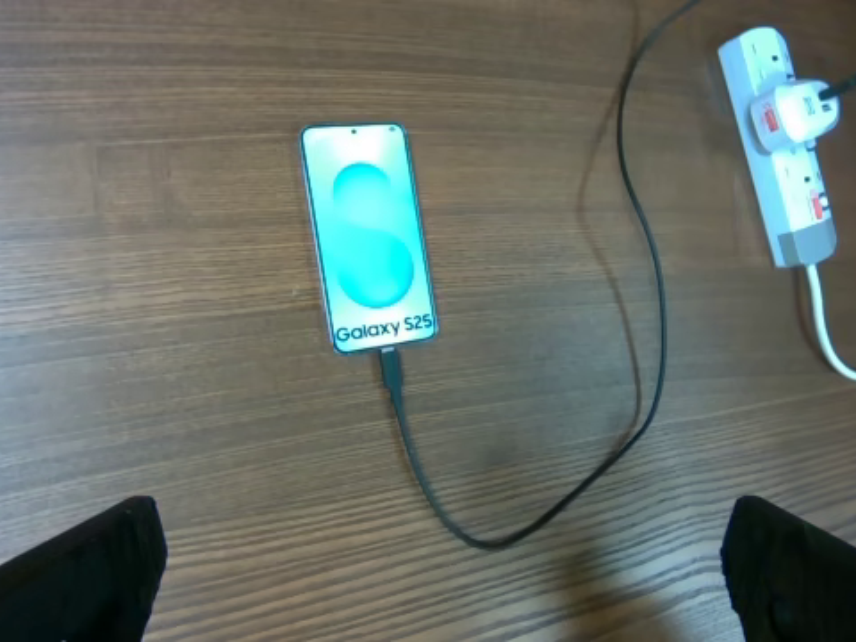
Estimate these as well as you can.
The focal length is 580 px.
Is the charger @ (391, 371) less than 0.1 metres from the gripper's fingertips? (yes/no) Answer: No.
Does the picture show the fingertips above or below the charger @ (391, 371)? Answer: Below.
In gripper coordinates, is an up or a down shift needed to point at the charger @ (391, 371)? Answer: Down.
